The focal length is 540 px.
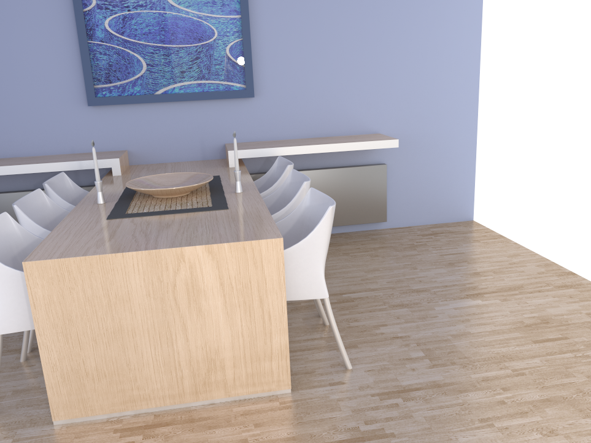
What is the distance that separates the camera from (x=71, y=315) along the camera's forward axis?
2150mm

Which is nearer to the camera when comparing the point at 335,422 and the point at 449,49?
the point at 335,422

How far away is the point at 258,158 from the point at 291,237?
68.8 inches

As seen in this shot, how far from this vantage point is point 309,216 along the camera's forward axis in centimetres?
281

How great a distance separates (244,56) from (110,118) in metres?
1.14

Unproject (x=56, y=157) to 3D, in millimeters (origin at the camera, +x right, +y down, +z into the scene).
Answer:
(-1777, -476, 4047)

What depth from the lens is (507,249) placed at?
163 inches

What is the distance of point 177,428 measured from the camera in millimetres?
2195

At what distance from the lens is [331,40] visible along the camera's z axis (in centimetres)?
433

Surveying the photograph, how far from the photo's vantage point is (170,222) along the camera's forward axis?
2.54 metres

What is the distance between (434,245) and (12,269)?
10.0ft

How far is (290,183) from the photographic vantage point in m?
3.38

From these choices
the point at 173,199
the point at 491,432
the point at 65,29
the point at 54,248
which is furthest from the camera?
the point at 65,29

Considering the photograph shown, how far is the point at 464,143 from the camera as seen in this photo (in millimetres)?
4743

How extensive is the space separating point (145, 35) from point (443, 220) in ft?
9.61

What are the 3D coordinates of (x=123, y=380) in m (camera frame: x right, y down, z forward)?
(-0.71, 0.66, 2.26)

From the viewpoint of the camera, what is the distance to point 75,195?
3725mm

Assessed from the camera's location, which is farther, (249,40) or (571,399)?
(249,40)

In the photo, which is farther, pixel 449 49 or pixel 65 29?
pixel 449 49

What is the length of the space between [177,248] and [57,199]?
4.98 ft

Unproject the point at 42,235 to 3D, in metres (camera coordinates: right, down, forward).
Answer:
(-1.29, 0.07, 2.77)

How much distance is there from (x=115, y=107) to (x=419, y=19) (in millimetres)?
2512

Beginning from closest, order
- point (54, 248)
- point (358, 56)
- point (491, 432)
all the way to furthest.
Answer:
1. point (491, 432)
2. point (54, 248)
3. point (358, 56)
